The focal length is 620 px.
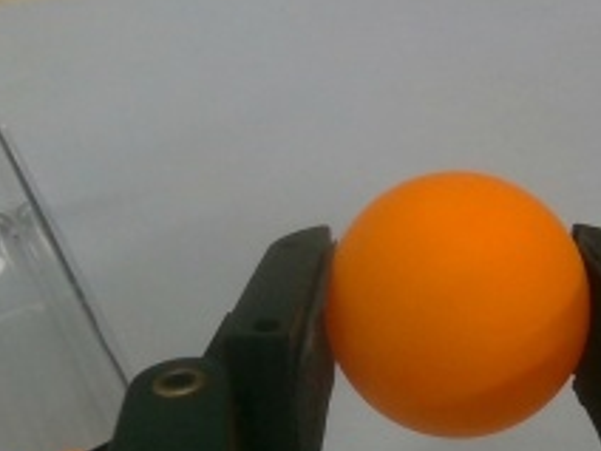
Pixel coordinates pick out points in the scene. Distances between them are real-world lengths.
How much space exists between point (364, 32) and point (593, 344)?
28.2 centimetres

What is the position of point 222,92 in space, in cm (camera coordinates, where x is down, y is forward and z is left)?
(-6.1, 29.1, 3.5)

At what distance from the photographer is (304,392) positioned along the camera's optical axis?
7.7 cm

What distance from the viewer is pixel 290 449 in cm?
7.3

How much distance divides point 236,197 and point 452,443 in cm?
12.7

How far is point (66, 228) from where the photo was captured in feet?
0.782

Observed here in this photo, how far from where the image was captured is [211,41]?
0.310m

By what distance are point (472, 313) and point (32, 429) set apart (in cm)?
17.3

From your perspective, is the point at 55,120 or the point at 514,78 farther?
the point at 514,78

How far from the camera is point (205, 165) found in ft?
0.867

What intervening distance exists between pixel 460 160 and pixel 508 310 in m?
0.231

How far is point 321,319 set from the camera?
0.086 m

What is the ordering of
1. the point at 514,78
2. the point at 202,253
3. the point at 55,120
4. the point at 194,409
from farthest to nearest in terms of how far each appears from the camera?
the point at 514,78
the point at 55,120
the point at 202,253
the point at 194,409

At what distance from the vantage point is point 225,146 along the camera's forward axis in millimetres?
272

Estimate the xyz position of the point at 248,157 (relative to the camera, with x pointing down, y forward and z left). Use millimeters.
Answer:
(-29, 270, 21)

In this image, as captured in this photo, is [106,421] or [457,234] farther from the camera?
[106,421]

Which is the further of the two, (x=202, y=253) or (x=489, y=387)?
(x=202, y=253)

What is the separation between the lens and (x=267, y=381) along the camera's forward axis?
72 mm

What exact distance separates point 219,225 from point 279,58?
10.6cm

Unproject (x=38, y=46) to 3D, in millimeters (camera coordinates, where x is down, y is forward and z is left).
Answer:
(-79, 292, 115)

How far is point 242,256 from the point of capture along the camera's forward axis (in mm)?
240

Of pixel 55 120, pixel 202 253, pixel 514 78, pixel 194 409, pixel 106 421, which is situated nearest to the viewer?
pixel 194 409

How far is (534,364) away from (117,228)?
0.198 meters
